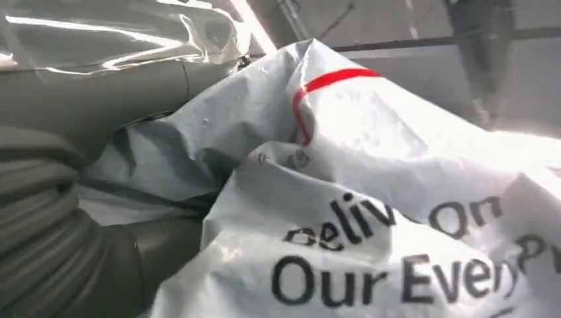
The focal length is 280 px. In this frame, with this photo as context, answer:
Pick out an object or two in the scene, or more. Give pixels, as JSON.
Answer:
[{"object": "crumpled bag", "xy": [370, 198]}]

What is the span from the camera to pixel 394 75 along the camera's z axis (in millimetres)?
2606
